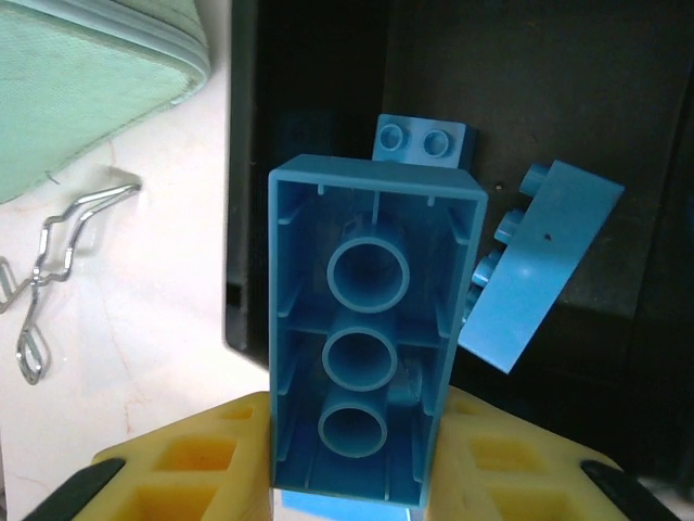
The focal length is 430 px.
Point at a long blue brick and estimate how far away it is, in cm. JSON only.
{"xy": [368, 326], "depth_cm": 7.6}
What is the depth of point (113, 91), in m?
0.181
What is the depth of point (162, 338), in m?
0.267
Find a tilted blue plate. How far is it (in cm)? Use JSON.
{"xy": [543, 261], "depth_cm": 12.2}
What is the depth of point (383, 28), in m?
0.157
